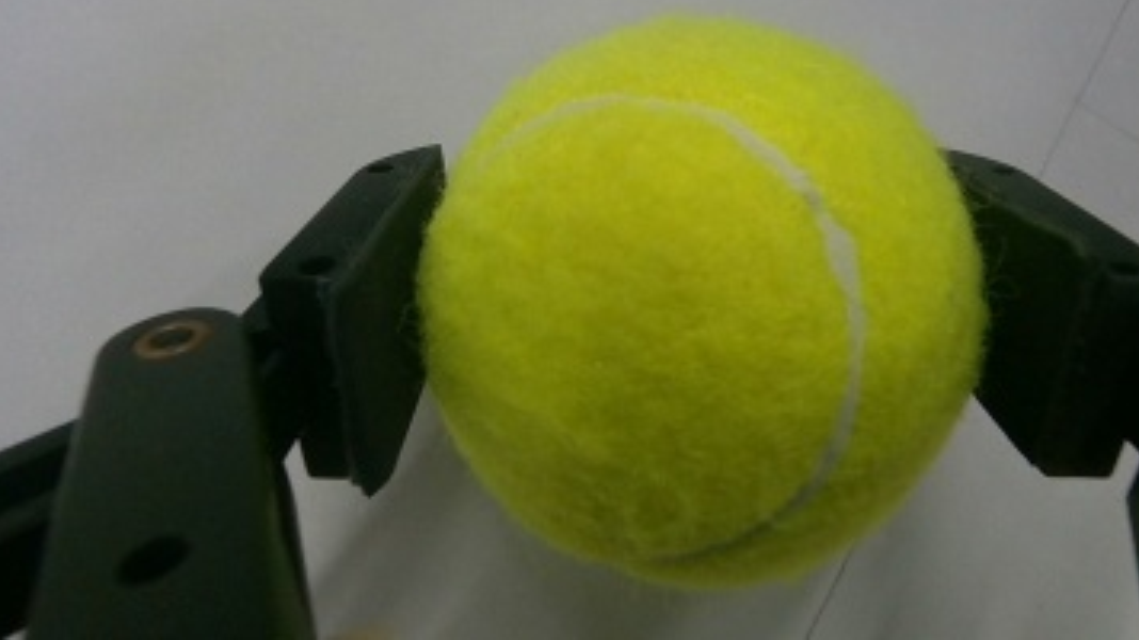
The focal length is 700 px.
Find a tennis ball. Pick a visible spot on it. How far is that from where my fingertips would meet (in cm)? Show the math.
Where the fingertips would meet: at (666, 226), depth ≈ 10.8 cm
Tennis ball: at (705, 308), depth ≈ 5.3 cm
Ahead = object depth - fingertip depth = 5.3 - 10.8 = -5.5 cm
Right of the fingertips ≈ 0.1 cm
Down from the fingertips ≈ 0.9 cm
Total distance = √(ahead² + right² + down²) = √((-5.5)² + 0.1² + 0.9²) = 5.6 cm
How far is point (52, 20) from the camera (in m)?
0.123
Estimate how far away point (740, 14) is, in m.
0.149
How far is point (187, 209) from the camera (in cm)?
11.4
